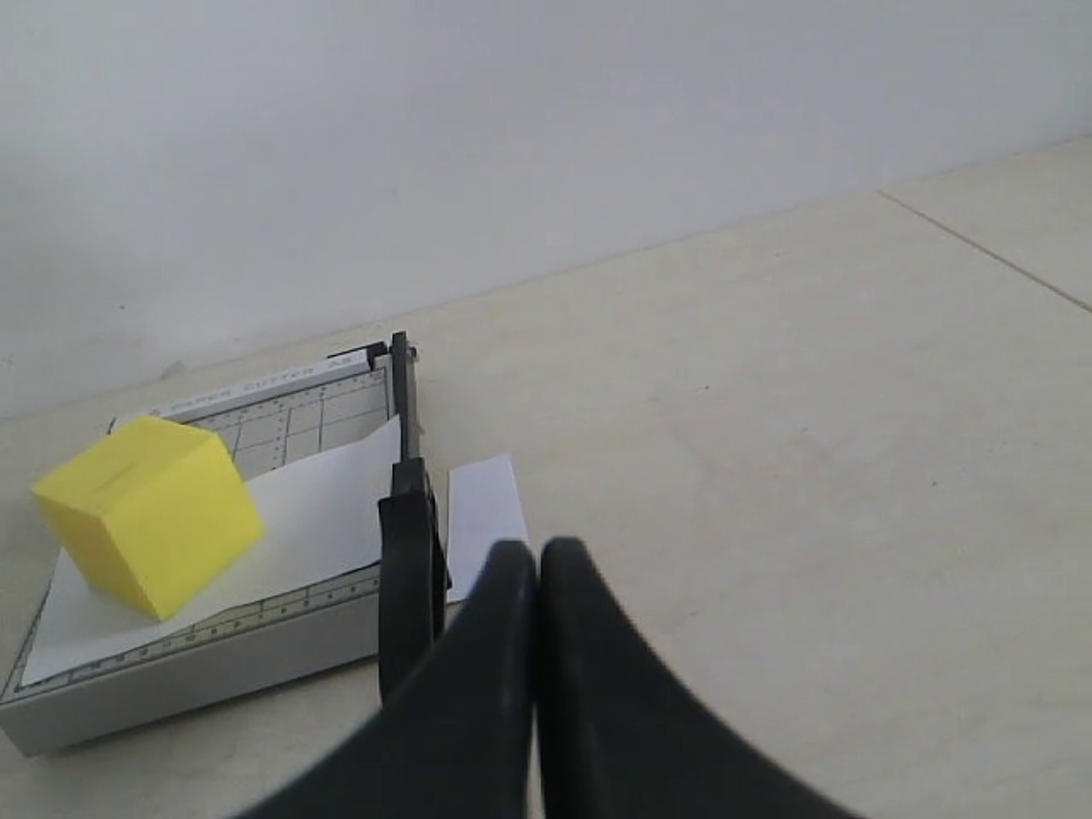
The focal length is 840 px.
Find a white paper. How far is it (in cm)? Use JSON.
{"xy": [483, 493], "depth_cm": 46.2}
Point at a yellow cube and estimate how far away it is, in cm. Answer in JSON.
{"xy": [154, 512], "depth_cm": 36.2}
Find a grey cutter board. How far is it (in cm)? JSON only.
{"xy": [285, 417], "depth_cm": 50.6}
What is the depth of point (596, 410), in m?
0.508
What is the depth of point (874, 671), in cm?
32.1
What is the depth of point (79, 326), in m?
0.651
